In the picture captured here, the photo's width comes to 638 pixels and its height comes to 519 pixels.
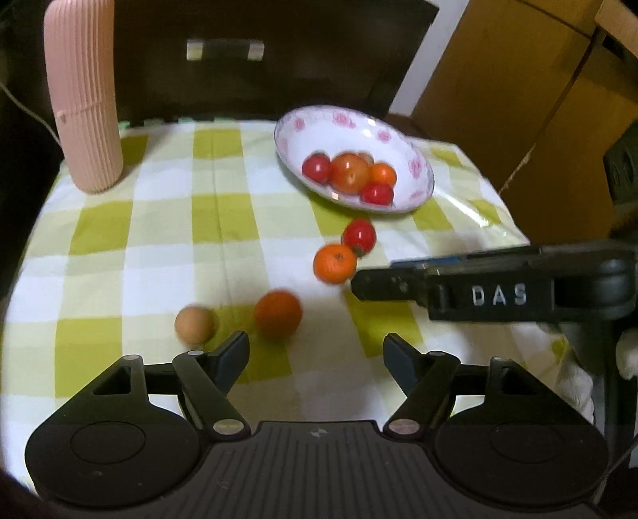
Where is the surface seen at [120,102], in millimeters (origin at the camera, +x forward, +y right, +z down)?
(267, -248, -210)

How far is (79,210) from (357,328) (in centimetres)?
27.0

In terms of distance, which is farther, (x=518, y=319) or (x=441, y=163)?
(x=441, y=163)

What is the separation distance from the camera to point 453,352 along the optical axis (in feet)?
0.767

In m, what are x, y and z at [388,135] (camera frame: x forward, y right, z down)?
(0.358, 0.092, -0.179)

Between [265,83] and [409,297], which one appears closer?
[409,297]

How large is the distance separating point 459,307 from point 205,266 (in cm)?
18.1

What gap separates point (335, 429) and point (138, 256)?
208mm

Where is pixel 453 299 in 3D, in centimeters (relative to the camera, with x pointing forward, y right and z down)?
(10.5, 5.1, 1.1)

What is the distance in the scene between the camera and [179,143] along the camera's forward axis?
0.289 m

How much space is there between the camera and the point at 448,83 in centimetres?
76.7

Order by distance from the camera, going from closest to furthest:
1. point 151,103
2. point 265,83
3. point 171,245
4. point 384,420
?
point 384,420, point 171,245, point 151,103, point 265,83

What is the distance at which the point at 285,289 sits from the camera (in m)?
0.227

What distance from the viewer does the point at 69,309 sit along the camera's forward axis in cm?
16.0

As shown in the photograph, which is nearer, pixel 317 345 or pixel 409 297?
pixel 409 297

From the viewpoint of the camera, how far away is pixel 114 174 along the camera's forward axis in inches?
8.91

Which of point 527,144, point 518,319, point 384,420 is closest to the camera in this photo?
point 518,319

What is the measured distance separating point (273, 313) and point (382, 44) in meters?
0.395

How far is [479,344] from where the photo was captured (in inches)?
9.64

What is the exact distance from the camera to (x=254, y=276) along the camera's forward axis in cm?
22.5

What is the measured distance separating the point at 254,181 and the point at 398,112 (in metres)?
0.886

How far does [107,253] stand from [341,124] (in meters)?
0.310

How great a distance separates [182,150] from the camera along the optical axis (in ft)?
0.932
